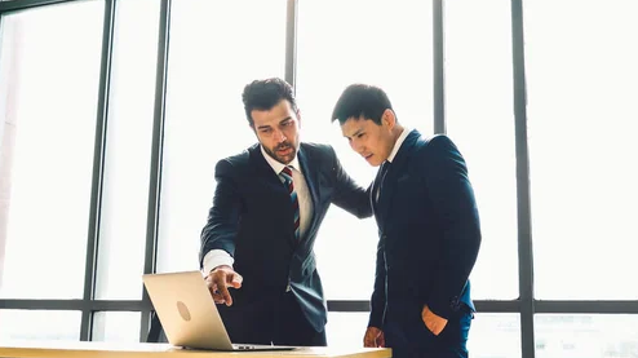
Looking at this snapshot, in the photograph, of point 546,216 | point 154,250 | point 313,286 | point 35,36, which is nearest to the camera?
point 313,286

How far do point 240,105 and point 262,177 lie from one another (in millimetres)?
1252

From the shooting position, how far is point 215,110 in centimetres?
363

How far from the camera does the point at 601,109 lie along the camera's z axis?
9.63 ft

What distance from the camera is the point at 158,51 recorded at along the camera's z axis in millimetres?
3696

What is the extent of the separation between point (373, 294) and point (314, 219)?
1.17ft

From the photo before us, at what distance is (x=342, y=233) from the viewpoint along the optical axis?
3.23 m

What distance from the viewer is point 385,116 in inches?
85.8

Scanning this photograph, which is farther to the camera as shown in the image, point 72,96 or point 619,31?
point 72,96

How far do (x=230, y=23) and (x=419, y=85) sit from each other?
108 centimetres

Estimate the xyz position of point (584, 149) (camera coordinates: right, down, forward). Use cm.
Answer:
(110, -12, 293)

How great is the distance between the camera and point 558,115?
9.78 feet

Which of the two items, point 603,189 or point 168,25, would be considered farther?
point 168,25

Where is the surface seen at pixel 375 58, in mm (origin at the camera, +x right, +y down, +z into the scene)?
(263, -562, 3352)

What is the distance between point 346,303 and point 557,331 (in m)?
0.89

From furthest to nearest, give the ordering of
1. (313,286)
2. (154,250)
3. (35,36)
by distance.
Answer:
(35,36) > (154,250) > (313,286)

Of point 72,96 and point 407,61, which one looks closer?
point 407,61

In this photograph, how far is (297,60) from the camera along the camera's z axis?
3481mm

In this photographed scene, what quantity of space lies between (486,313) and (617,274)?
1.77 ft

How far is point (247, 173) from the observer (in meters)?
2.42

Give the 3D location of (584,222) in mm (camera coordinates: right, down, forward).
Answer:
(1077, 178, 2872)

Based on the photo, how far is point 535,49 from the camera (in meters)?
3.07

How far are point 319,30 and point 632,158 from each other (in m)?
1.54
